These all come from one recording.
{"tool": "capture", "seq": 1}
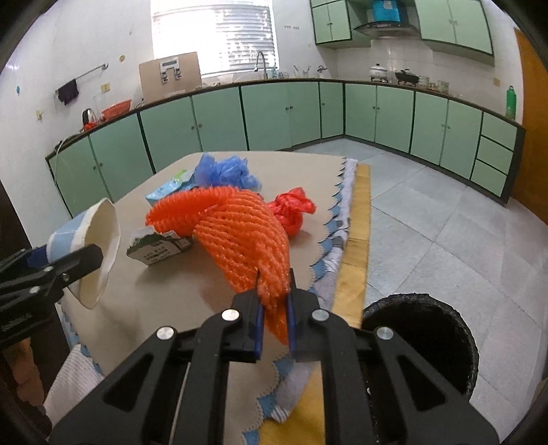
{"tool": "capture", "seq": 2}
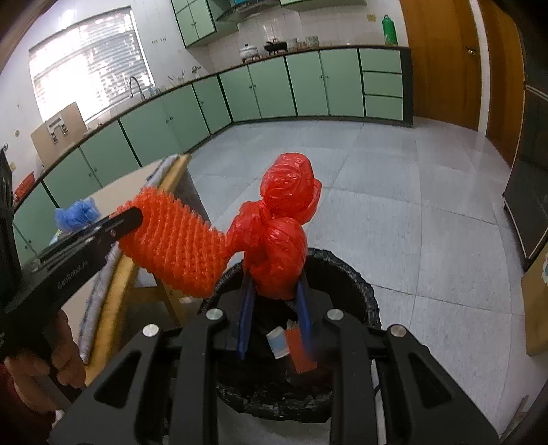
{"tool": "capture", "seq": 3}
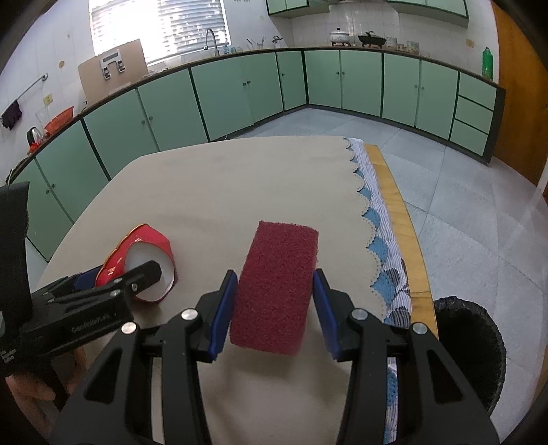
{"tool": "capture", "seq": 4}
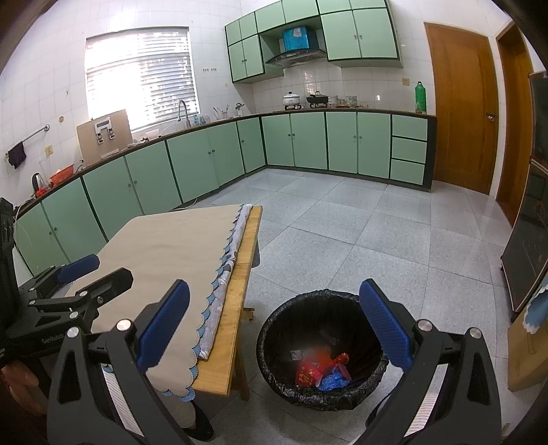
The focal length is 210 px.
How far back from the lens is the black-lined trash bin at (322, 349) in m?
0.597 m, roughly.
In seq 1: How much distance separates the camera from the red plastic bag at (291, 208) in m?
Maybe 0.245 m.
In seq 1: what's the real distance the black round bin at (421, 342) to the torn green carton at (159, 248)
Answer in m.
It comes to 0.580 m.
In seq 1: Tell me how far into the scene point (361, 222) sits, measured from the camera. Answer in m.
About 0.296 m from the camera.
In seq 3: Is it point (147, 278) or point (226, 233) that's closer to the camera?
Point (147, 278) is nearer the lens.
